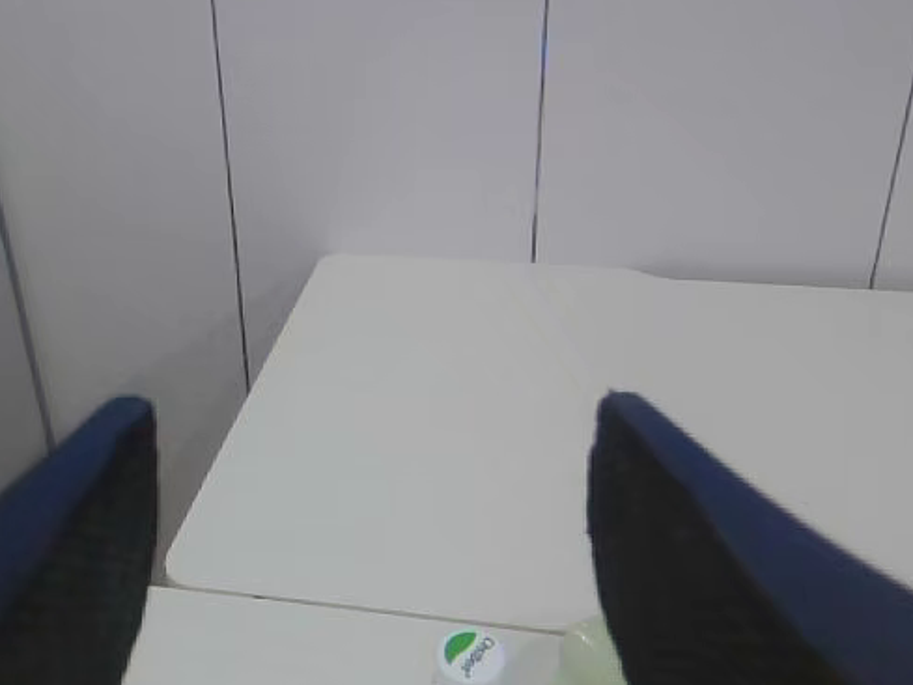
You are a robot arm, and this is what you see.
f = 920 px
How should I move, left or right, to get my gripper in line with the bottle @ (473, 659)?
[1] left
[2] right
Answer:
2
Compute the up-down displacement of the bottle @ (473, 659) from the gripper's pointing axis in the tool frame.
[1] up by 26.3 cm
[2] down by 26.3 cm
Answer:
2
